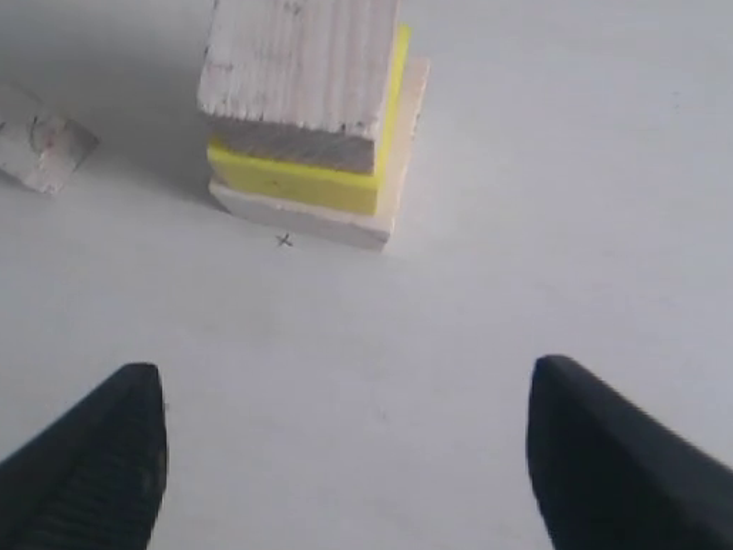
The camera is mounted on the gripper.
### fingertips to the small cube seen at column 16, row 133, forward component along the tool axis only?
Around 24.2 cm to go.

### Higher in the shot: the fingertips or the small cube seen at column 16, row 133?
The small cube seen at column 16, row 133 is higher in the shot.

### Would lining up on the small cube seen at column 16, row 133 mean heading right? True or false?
false

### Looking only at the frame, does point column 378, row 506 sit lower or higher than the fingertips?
In the frame, point column 378, row 506 appears lower than the fingertips.

